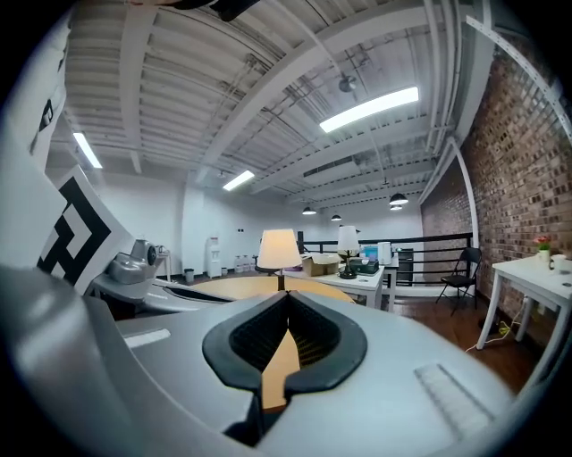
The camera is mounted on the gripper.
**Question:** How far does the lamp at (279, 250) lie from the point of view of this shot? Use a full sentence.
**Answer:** The lamp at (279, 250) sits 57 centimeters from the camera.

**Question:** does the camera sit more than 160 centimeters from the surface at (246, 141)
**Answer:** yes

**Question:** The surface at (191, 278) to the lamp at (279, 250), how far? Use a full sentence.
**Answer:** The distance of the surface at (191, 278) from the lamp at (279, 250) is about 353 centimeters.

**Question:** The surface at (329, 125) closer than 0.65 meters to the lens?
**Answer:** no

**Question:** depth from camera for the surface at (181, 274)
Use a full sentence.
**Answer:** The camera sees the surface at (181, 274) at a depth of 298 centimeters.

